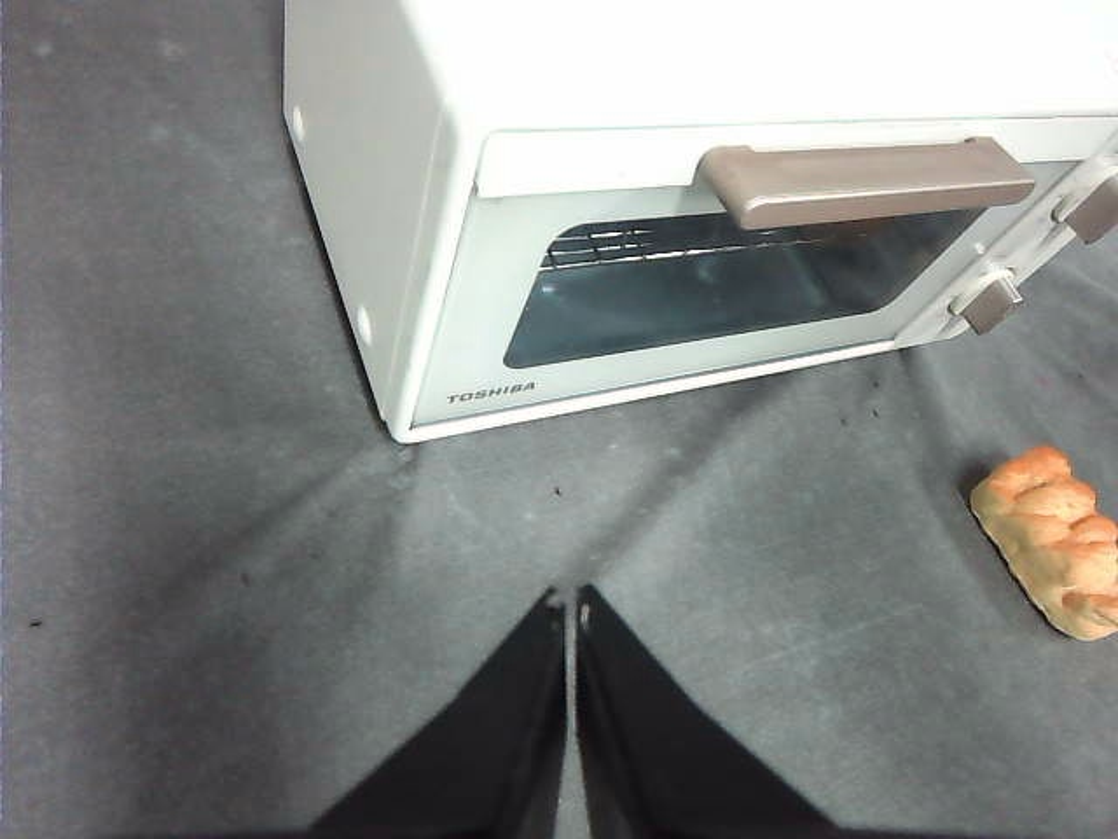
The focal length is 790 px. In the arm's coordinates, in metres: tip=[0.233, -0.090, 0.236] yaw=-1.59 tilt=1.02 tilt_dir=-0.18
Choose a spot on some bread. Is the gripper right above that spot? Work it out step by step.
Bread: at (1035, 507)
Where the gripper would land: (428, 828)
Gap right in the image: about 0.313 m
Gap up in the image: about 0.167 m
Image right, in the arm's axes = (cos(yaw), sin(yaw)) = (cos(-1.59), sin(-1.59)) = (-0.019, -1.000)
Image up, in the arm's axes = (-sin(yaw), cos(yaw)) = (1.000, -0.019)
Move = gap right * image right + gap up * image up = 0.313 * (-0.019, -1.000) + 0.167 * (1.000, -0.019) = (0.161, -0.316) m
Target = tip + move = (0.233, -0.090) + (0.161, -0.316) = (0.394, -0.406) m
Length of the move = sqrt(0.161^2 + (-0.316)^2) = 0.355 m
Lined up (within 0.02 m)? 0.355 >= 0.02, so no
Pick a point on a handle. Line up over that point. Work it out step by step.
Handle: at (821, 184)
Where the gripper would land: (428, 828)
Gap right in the image: about 0.086 m
Gap up in the image: about 0.154 m
Image right, in the arm's axes = (cos(yaw), sin(yaw)) = (cos(-1.59), sin(-1.59)) = (-0.019, -1.000)
Image up, in the arm's axes = (-sin(yaw), cos(yaw)) = (1.000, -0.019)
Move = gap right * image right + gap up * image up = 0.086 * (-0.019, -1.000) + 0.154 * (1.000, -0.019) = (0.152, -0.089) m
Target = tip + move = (0.233, -0.090) + (0.152, -0.089) = (0.385, -0.179) m
Length of the move = sqrt(0.152^2 + (-0.089)^2) = 0.176 m
Already lined up (within 0.02 m)? 0.176 >= 0.02, so no
